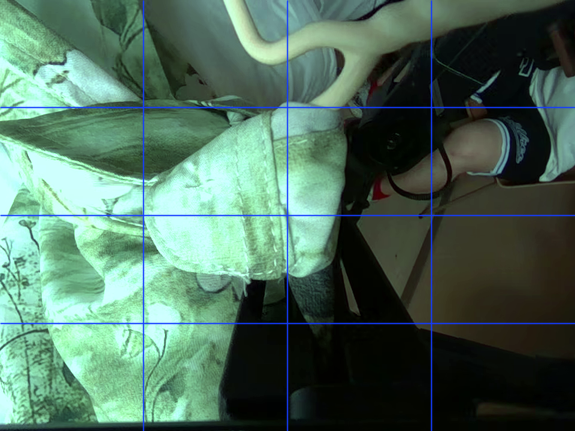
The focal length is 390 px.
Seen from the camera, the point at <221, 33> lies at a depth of forty-five centimetres.
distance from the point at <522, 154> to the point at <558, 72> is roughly twenty-two centimetres
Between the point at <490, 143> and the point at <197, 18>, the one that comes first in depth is the point at <197, 18>.
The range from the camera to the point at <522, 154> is one hundred three centimetres.
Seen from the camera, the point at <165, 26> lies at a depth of forty centimetres.
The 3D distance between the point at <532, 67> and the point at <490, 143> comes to twenty-six centimetres.
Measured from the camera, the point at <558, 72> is one hundred two centimetres away.
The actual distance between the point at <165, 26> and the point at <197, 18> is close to four centimetres.
